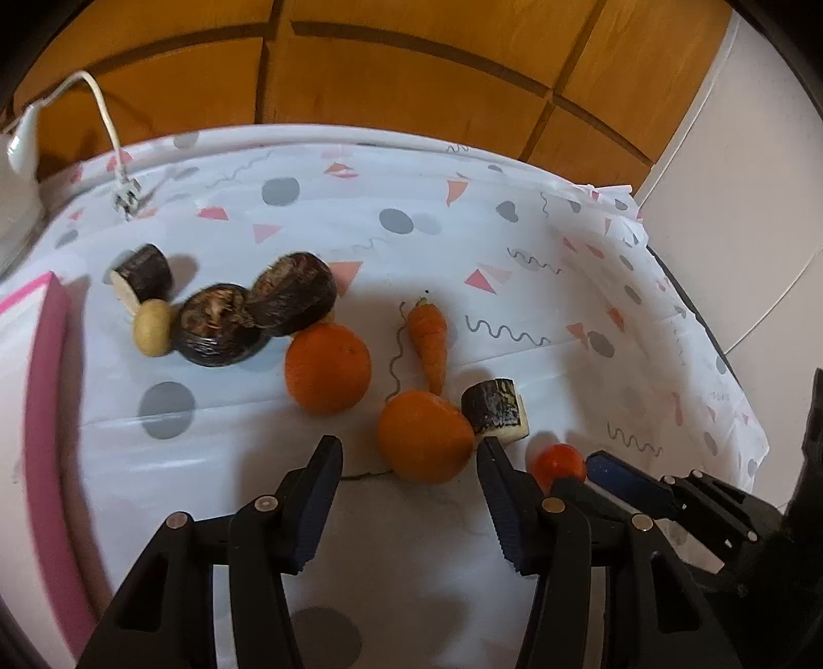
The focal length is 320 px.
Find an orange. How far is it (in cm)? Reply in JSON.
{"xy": [424, 437], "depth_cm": 11.7}
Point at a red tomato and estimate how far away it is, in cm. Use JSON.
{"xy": [561, 461], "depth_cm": 14.0}
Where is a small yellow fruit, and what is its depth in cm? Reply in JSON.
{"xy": [153, 319], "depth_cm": 11.4}
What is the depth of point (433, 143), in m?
0.35
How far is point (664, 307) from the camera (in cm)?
34.8
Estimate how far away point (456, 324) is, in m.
0.20
